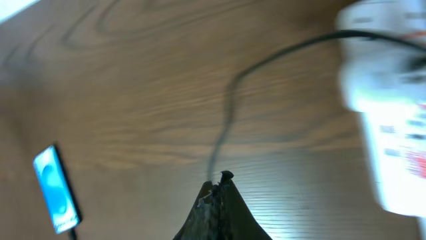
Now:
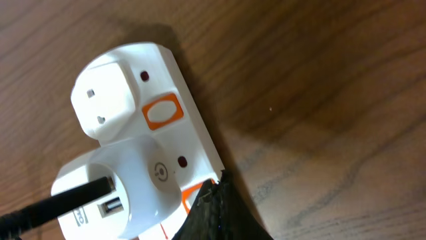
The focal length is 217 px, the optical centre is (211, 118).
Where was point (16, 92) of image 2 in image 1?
[251, 10]
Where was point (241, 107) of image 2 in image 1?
out of view
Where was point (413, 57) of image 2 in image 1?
out of view
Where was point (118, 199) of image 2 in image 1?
out of view
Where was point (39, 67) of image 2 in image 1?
out of view
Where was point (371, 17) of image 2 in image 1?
out of view
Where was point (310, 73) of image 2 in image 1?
out of view
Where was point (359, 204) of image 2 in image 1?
out of view
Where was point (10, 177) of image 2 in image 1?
[219, 74]
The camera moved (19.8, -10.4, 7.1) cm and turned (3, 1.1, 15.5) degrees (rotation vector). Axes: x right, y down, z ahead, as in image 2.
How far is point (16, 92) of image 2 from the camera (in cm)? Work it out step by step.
In image 1: (251, 10)
Lens distortion: small
With the camera's turn undone = (251, 10) rotated by (-3, -1.1, -15.5) degrees = (218, 18)
Parallax in x = 218 − 16 = 202 px
Pixels from centre = 218 − 211 = 7 px
Depth = (focal length × move right − pixels from centre × move ahead) / parallax = (217 × 19.8 − 7 × 7.1) / 202 = (4296.6 − 49.7) / 202 = 4246.9 / 202 = 21.0 cm
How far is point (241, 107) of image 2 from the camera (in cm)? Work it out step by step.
In image 1: out of view, so can't triangulate
Estimated depth ≈ 13.3 cm
